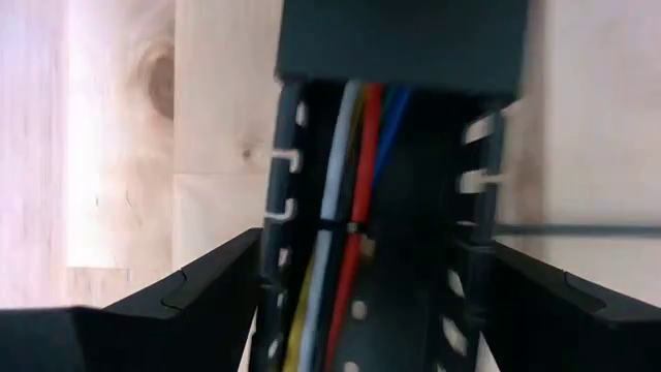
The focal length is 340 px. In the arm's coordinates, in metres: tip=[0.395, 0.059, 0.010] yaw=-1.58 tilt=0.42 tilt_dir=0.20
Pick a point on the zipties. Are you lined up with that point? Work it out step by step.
Zipties: pixel (334, 223)
Where the gripper would land: (364, 247)
Error right in the image ≈ -0.009 m
Error up in the image ≈ 0.008 m
Image right, in the arm's axes = (cos(yaw), sin(yaw)) = (cos(-1.58), sin(-1.58)) = (-0.009, -1.000)
Image up, in the arm's axes = (-sin(yaw), cos(yaw)) = (1.000, -0.009)
Move = error right · image right + error up · image up = -0.009 · (-0.009, -1.000) + 0.008 · (1.000, -0.009) = (0.008, 0.009) m
Target = tip + move = (0.395, 0.059) + (0.008, 0.009) = (0.403, 0.068) m
Length of the move = √(0.008² + 0.009²) = 0.012 m
Lined up (within 0.02 m)? 0.012 < 0.02, so yes
